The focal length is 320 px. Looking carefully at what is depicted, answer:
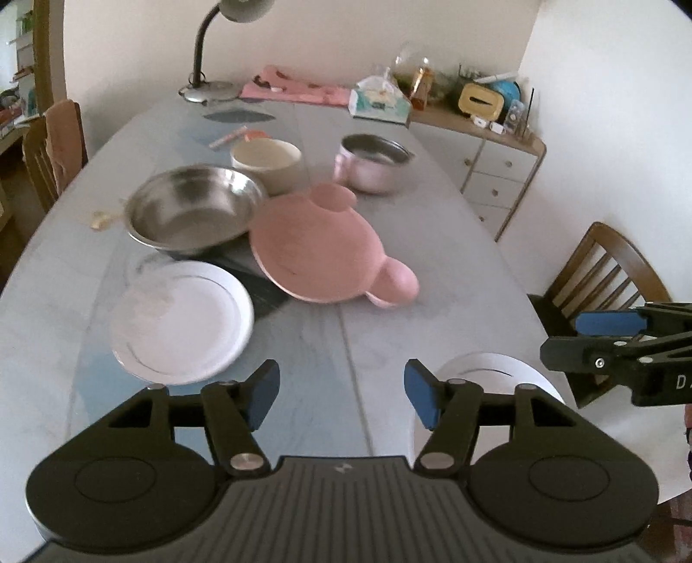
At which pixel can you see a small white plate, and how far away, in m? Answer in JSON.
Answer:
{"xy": [181, 320], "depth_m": 0.316}

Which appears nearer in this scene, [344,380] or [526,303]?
[344,380]

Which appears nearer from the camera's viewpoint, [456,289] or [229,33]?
[456,289]

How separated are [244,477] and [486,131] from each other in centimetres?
124.9

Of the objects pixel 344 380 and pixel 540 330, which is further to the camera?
pixel 540 330

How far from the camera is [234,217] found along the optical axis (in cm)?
43.7

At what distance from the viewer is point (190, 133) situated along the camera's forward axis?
625 mm

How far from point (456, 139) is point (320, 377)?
94.8 centimetres

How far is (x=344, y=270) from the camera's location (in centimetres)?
40.9

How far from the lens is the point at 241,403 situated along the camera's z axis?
0.300 feet

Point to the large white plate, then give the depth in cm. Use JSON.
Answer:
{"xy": [488, 368], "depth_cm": 32.2}

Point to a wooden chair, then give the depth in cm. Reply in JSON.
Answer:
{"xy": [606, 269], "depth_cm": 78.9}

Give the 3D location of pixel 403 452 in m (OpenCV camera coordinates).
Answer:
(0.057, 0.152, 0.271)

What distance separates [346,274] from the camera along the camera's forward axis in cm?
40.2

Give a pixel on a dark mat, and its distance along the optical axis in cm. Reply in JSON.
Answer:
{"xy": [259, 282], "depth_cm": 37.6}

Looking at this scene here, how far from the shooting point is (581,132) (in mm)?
830

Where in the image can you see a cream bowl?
(268, 162)

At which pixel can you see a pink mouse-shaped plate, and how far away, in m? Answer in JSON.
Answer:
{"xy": [320, 251], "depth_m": 0.426}

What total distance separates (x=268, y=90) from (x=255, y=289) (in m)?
0.82

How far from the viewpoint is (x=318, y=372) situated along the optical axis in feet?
1.03

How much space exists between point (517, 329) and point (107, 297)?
53.4 centimetres

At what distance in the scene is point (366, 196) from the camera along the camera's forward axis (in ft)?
1.80

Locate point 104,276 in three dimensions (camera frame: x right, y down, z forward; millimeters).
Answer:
(-303, -16, 333)
